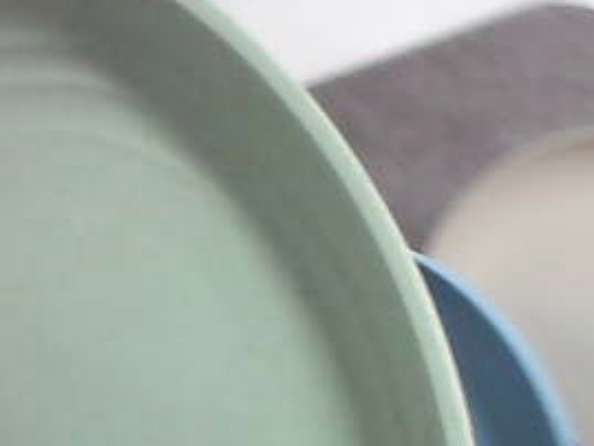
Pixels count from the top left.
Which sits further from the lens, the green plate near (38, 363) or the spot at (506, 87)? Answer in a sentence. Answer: Ranking the spot at (506, 87) and the green plate near (38, 363) by depth, the farther comes out as the spot at (506, 87).
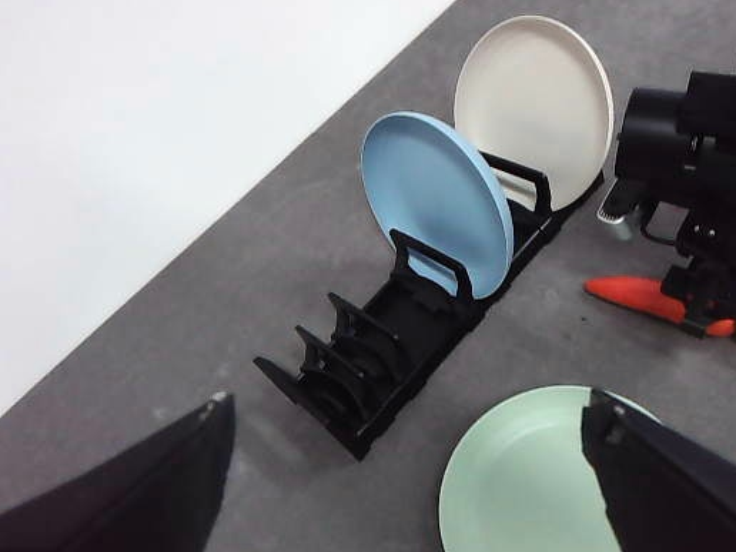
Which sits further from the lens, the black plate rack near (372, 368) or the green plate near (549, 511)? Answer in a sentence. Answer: Ranking the green plate near (549, 511) and the black plate rack near (372, 368) by depth, the farther comes out as the black plate rack.
